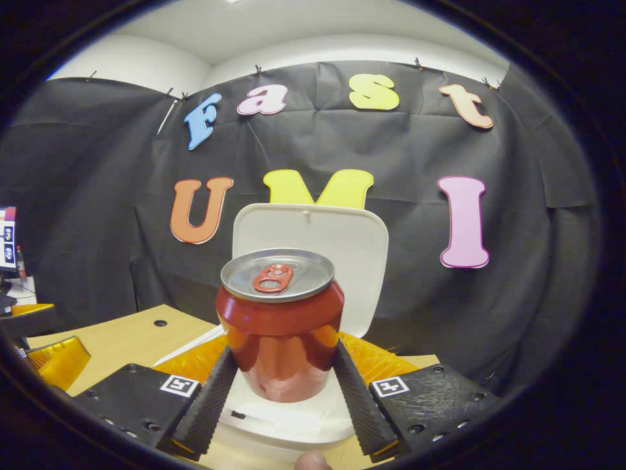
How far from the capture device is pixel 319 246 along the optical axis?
0.796 ft

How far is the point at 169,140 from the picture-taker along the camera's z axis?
0.810m

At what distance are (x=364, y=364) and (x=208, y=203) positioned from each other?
0.803 m

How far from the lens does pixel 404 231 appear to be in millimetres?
556

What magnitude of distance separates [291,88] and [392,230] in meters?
0.781

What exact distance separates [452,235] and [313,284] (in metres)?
0.570

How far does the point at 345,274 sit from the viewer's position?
0.786 ft

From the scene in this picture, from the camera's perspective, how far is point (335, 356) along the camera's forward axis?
0.368 feet

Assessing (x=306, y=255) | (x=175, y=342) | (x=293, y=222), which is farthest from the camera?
(x=175, y=342)

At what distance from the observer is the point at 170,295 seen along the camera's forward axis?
0.749 m

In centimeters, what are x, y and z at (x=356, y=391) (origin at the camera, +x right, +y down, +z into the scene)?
(2.3, 7.9, 6.7)

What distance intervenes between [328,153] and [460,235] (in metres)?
0.498

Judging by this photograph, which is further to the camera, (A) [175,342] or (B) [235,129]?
(B) [235,129]

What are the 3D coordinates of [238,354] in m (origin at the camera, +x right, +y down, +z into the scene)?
(-0.039, 0.075, 0.091)

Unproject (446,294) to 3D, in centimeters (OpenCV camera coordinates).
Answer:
(40.4, 19.0, 50.2)

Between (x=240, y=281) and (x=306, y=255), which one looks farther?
(x=306, y=255)

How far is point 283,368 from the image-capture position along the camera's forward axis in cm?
8.6

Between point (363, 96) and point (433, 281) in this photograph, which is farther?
point (363, 96)

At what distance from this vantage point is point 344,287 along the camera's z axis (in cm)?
24.0

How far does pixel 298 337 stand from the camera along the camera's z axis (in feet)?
0.262

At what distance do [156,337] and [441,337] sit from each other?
0.974 meters

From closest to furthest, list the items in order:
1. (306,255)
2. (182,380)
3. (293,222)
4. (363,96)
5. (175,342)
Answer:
(182,380)
(306,255)
(293,222)
(175,342)
(363,96)

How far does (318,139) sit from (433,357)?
3.148 feet
